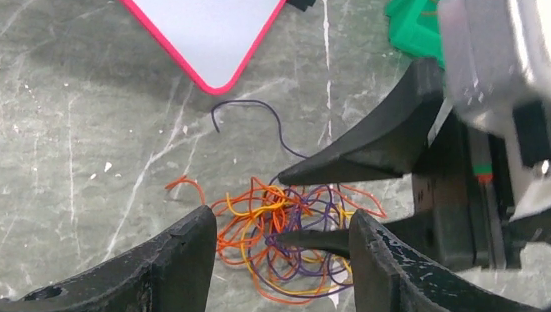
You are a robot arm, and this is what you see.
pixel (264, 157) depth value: 0.385 metres
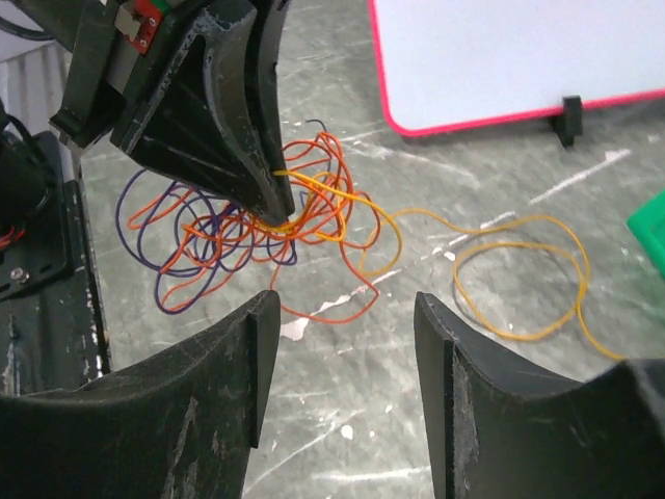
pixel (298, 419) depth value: 0.288 metres
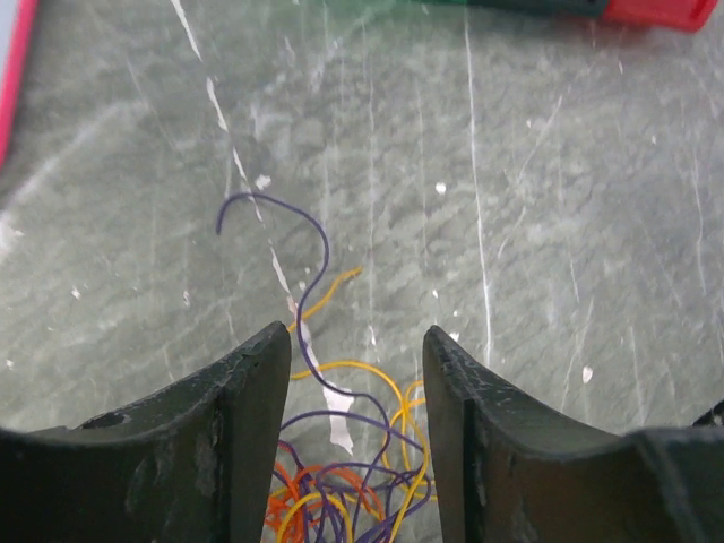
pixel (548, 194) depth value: 0.344 metres
